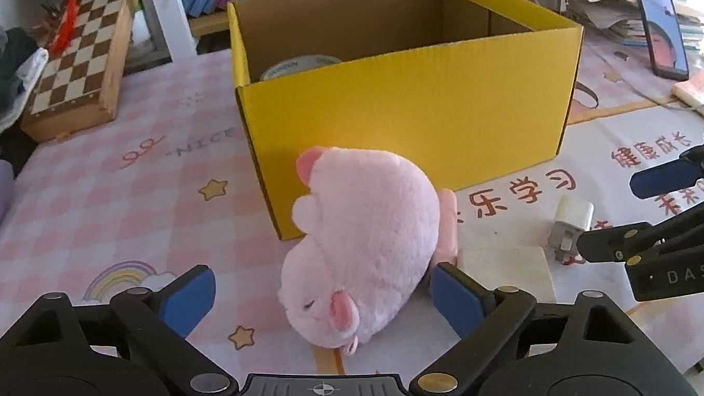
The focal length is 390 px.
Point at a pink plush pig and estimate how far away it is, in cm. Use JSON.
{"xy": [366, 243], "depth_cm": 18.0}
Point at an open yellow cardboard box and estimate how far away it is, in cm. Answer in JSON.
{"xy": [407, 113], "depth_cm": 22.2}
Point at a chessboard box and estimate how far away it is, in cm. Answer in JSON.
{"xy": [80, 61], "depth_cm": 44.9}
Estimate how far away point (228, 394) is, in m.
0.06
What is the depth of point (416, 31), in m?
0.42
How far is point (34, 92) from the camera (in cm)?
43.4
